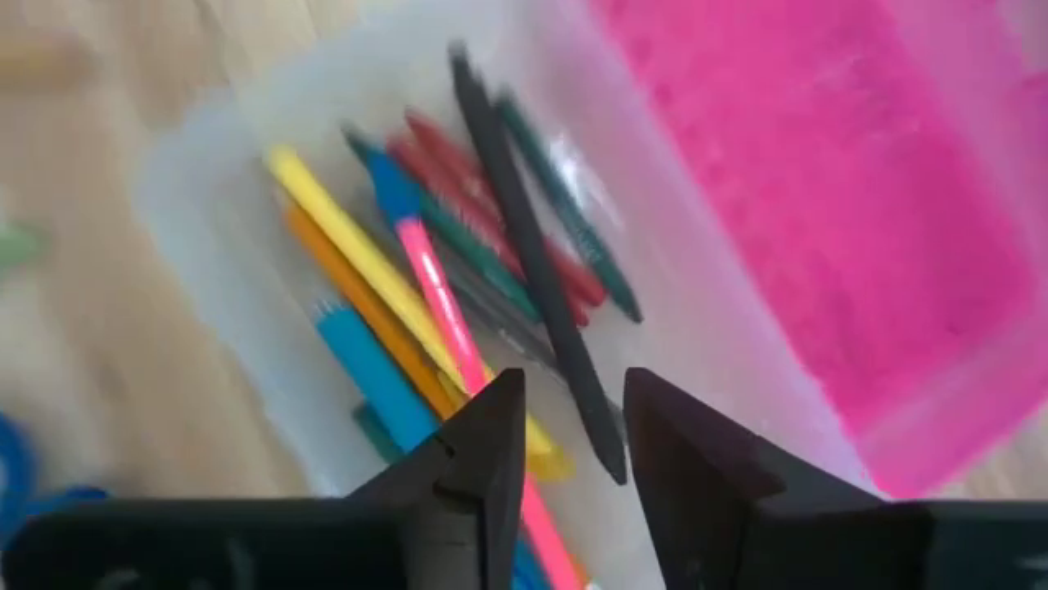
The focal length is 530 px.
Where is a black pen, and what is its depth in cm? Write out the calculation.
Position in the image: (478, 113)
Opposite edges: (453, 46), (621, 484)
Span in pixels = √((621 − 453)² + (484 − 46)²) = 469 px
True span ≈ 15.7 cm
Distance from the camera = focal length × true span / span in pixels = 530 × 15.7 / 469 = 17.7 cm
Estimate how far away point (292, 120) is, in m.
0.170
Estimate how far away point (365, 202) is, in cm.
17.1
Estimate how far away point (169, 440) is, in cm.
16.8
